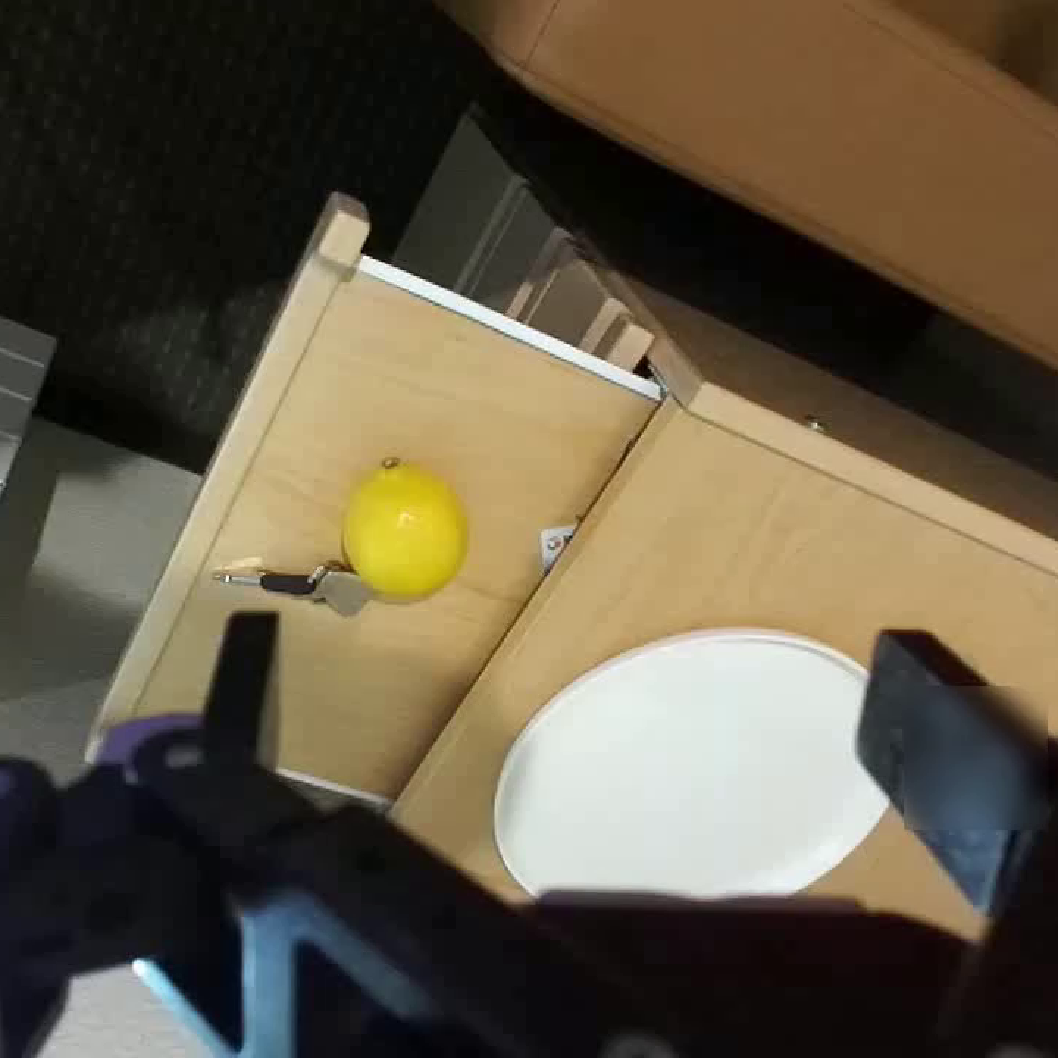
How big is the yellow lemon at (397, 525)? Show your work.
Physical size: about 7.2 cm
Opposite edges: (359, 487), (450, 578)
Size in the image = sqrt((450 - 359)^2 + (578 - 487)^2) = 129 px
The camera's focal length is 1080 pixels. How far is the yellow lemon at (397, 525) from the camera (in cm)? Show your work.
Depth = focal length * physical size / size in the image = 1080 * 7.2 / 129 = 60.3 cm
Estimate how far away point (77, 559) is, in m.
1.047
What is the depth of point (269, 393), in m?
0.587
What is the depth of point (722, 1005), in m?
0.085
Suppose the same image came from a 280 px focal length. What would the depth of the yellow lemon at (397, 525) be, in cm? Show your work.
Depth = focal length * physical size / size in the image = 280 * 7.2 / 129 = 15.6 cm
